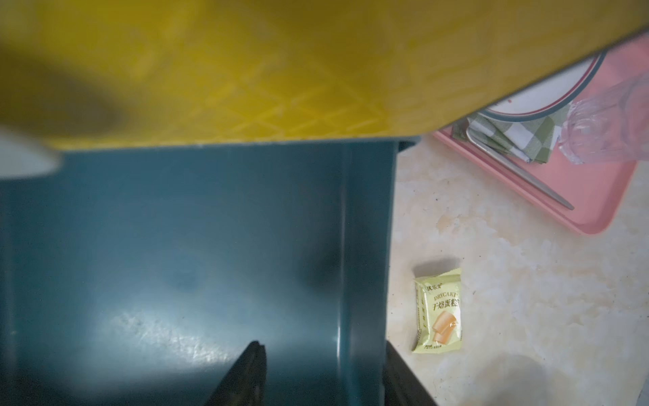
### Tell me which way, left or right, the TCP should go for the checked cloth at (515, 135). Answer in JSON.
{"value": "right"}

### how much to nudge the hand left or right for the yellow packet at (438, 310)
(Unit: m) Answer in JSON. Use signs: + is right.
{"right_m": 0.113}

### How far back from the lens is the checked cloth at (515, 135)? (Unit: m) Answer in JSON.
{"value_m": 0.219}

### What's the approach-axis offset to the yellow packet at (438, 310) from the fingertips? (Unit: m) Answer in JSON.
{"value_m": 0.101}

